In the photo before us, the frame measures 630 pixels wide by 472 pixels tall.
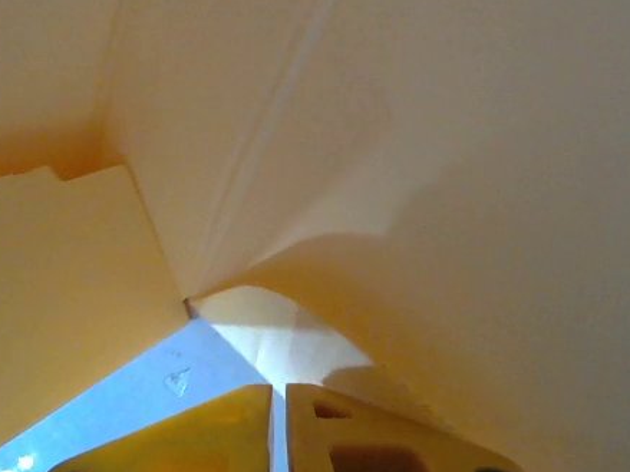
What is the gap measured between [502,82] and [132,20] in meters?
0.070

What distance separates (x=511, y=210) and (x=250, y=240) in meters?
0.047

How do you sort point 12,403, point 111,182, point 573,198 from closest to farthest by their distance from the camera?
point 573,198 → point 12,403 → point 111,182

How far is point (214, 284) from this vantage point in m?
0.114

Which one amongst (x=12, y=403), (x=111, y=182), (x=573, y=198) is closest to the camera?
(x=573, y=198)

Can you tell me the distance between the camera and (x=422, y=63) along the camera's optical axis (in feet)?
0.248

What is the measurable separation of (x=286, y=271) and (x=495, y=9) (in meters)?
0.054

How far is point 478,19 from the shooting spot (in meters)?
0.070

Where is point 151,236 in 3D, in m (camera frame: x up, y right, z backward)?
(0.000, -0.035, -0.118)

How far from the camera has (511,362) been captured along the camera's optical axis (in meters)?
0.082

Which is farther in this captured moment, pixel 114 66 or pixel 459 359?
pixel 114 66

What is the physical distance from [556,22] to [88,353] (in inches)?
3.60

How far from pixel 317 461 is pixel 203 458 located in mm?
15

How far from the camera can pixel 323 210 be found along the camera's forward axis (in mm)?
93

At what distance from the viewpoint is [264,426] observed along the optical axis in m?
0.076

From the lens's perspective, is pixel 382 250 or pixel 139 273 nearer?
pixel 382 250

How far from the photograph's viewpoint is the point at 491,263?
0.079 metres

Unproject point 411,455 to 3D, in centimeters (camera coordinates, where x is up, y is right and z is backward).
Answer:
(-2.7, 1.2, -7.2)

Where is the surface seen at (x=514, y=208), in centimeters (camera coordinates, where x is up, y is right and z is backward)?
(0.4, 2.6, -7.5)

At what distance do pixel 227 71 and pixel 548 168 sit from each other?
2.10 inches

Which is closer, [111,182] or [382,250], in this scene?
[382,250]

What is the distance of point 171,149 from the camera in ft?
0.355

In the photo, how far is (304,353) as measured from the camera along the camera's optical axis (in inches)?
4.13
